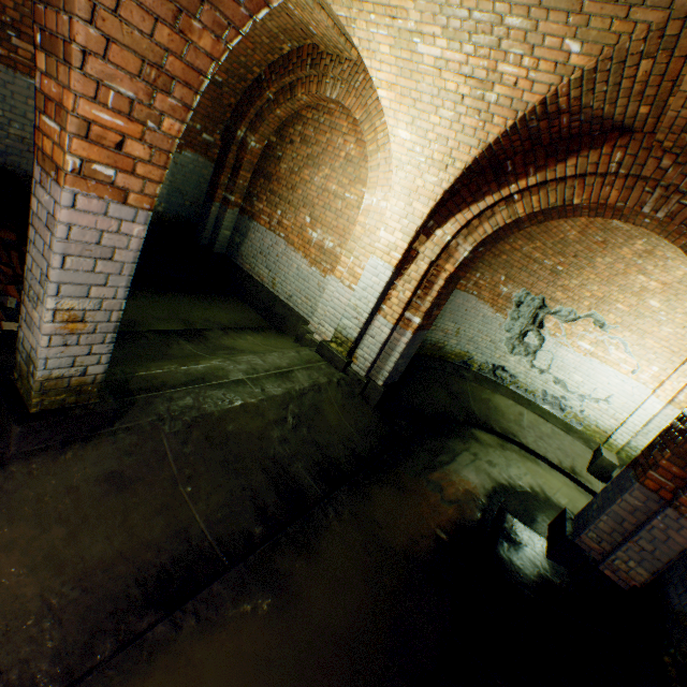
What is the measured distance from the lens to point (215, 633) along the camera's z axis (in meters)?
2.38

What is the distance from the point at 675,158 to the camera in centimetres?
348

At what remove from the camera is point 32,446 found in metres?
2.40

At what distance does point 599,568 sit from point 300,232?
6782mm

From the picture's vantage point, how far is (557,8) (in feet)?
8.48

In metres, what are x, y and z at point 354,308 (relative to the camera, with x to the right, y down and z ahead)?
(0.18, -0.56, 5.55)

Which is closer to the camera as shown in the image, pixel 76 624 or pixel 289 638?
pixel 76 624

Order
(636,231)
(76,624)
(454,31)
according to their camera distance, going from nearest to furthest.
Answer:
(76,624)
(454,31)
(636,231)

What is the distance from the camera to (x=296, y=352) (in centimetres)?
557

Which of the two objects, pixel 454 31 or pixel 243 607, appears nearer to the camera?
pixel 243 607

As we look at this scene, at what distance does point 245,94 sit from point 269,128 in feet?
2.36

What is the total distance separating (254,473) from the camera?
3.48 metres

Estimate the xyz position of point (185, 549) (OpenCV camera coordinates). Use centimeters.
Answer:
(-121, 157, 262)

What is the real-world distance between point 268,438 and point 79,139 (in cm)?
306

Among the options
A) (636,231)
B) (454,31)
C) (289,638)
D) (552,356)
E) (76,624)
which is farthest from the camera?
(552,356)

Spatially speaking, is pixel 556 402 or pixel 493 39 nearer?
pixel 493 39

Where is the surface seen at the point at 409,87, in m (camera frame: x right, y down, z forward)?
(0.78, -3.02, 4.05)

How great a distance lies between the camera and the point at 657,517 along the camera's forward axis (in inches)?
148

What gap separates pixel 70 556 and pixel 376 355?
419 cm

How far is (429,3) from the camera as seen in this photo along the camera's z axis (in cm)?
320

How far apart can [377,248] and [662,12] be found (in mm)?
3449

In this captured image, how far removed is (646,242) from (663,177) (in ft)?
11.4

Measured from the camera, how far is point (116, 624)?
6.86 feet
